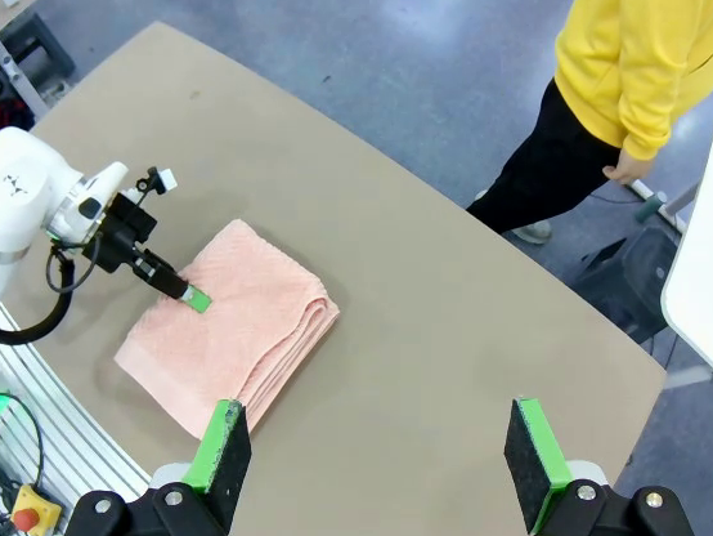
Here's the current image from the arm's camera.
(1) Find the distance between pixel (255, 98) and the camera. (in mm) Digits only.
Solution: 773
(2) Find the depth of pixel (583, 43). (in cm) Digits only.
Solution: 69.6
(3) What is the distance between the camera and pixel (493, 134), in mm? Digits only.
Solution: 1846
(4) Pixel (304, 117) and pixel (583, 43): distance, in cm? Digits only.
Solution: 51.5
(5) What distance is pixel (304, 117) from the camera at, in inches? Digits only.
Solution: 30.0
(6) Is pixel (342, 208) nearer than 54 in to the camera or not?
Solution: Yep.
